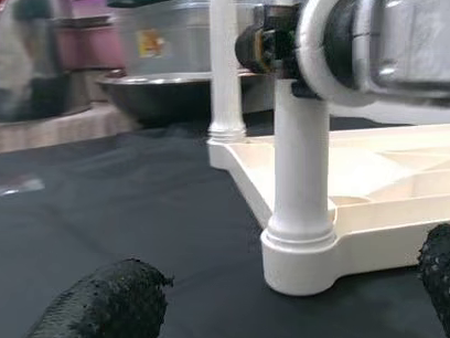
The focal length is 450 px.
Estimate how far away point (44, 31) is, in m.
0.93
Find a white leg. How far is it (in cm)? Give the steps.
Position in the image: (299, 240)
Opposite edges: (294, 98), (301, 294)
Size in pixels = √((301 - 294)² + (294 - 98)²) = 196 px
Actual size ≈ 11.6 cm
Depth = focal length · actual size / size in pixels = 450 · 11.6 / 196 = 26.6 cm
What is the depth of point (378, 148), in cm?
52.3
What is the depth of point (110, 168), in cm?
54.6
